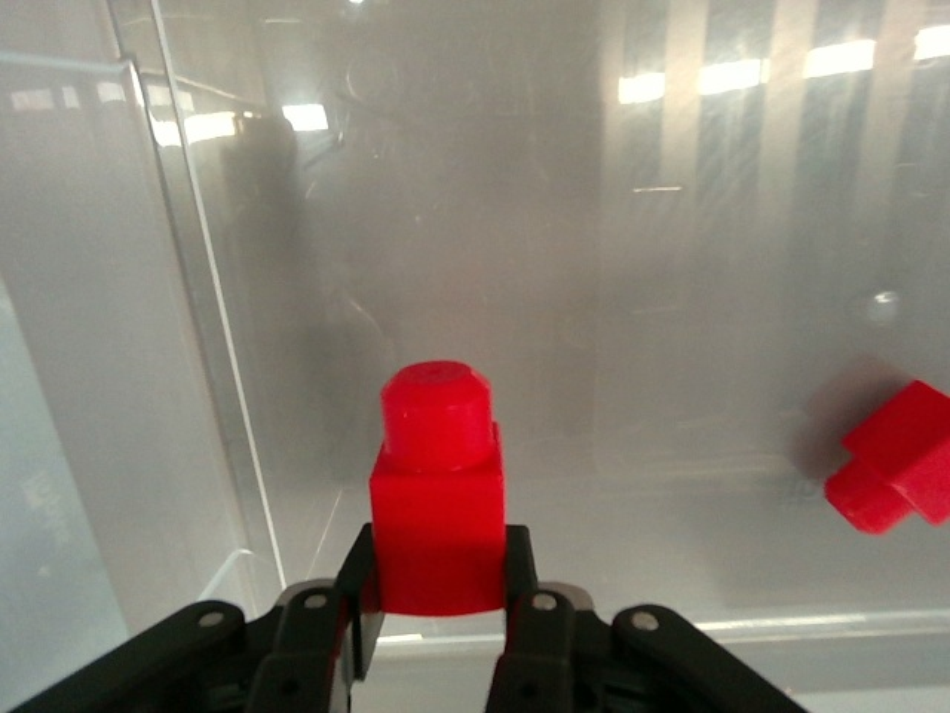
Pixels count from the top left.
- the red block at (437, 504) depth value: 13 cm
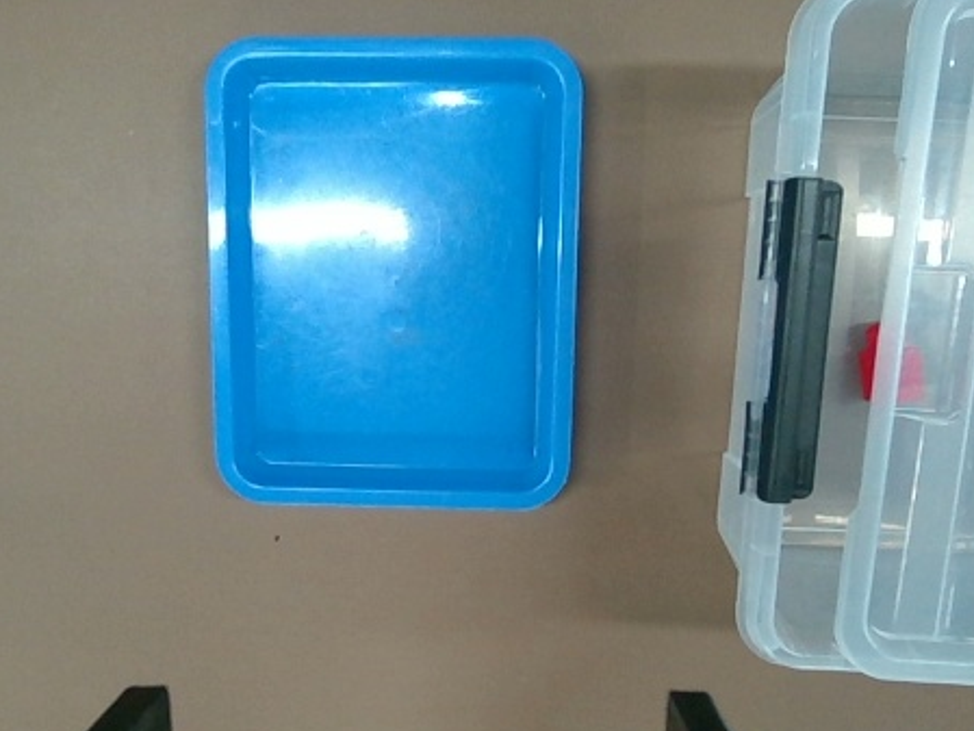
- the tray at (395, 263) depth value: 63 cm
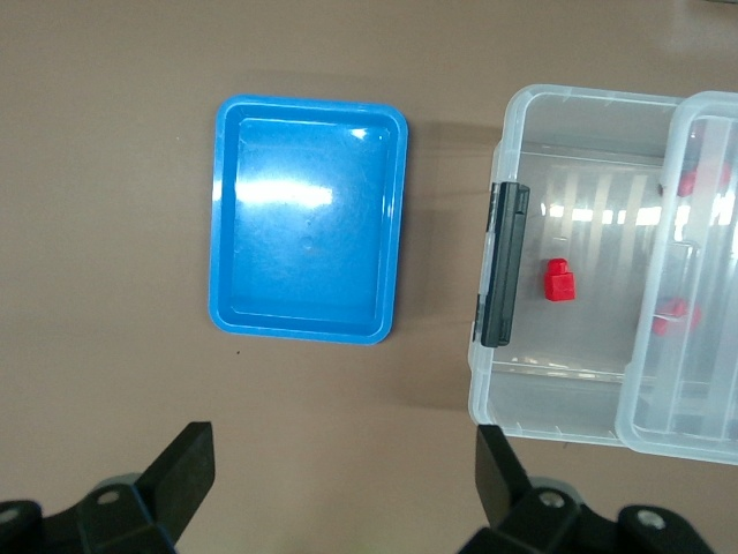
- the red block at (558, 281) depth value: 61 cm
